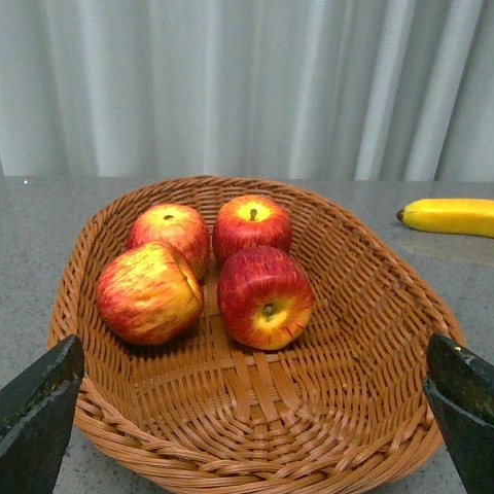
In the wrist cam, what up/down offset separates the end effector's pointing axis from the basket at column 293, row 413 in millimeters? Digits only. Count down as positive.

138

Is the basket at column 293, row 413 leftward or rightward of the gripper?

right

What forward distance along the approach axis separates the fingertips from the basket at column 293, row 413 in millimeters? Digits only.

88

